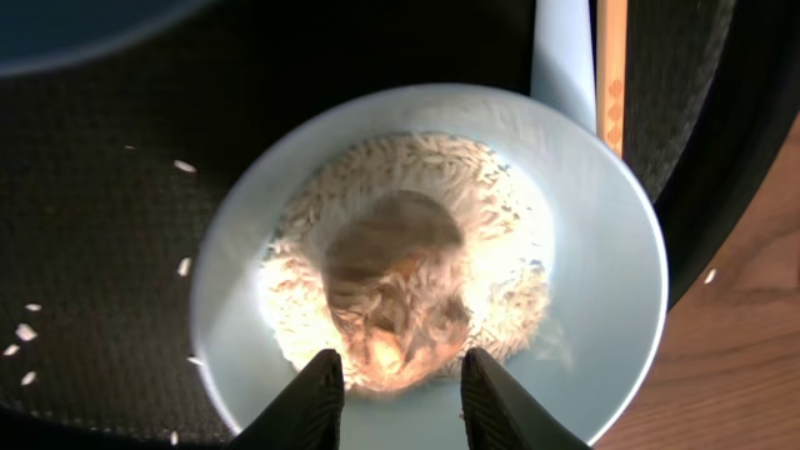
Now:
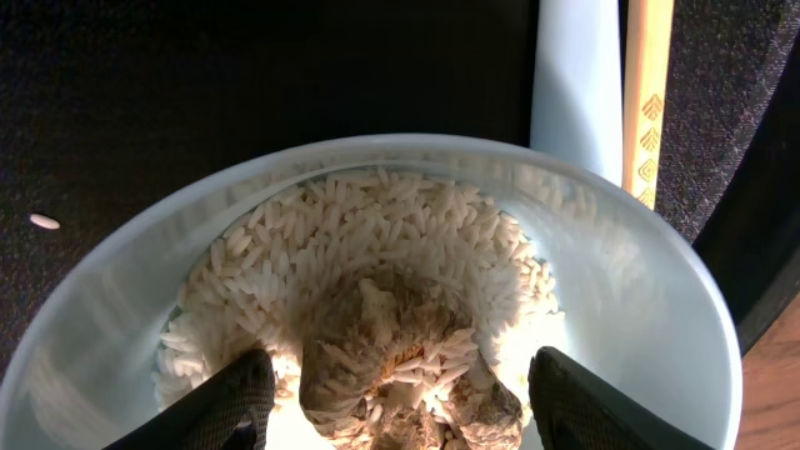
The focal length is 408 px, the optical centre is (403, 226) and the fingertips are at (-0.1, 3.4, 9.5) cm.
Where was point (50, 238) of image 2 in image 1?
[185, 178]
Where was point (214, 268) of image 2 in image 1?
[296, 211]
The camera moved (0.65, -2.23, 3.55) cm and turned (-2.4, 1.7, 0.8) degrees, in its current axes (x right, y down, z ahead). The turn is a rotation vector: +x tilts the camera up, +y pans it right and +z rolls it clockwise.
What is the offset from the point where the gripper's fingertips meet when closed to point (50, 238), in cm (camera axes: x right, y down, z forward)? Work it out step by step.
Same point in image 1: (185, 178)
Lens distortion: small
With the camera's turn undone = (185, 178) rotated by (2.4, -1.7, -0.8) degrees = (167, 163)
Shift in x = 167 - 50 = 117 px
Pixels from centre = 167 - 403 = -236 px
Depth = (focal length * move right - pixels from centre * move ahead) / shift = (408 * 0.65 - (-236) * 3.55) / 117 = (265.2 - (-837.8)) / 117 = 1103 / 117 = 9.4 cm
Right of the camera ≈ -8.3 cm
Down from the camera ≈ 0.3 cm
Offset = (right, down, depth) - fingertips = (-8.3, 0.3, 9.4) - (-0.1, 3.4, 9.5) = (-8.2, -3.1, -0.1) cm
Between the fingers? no
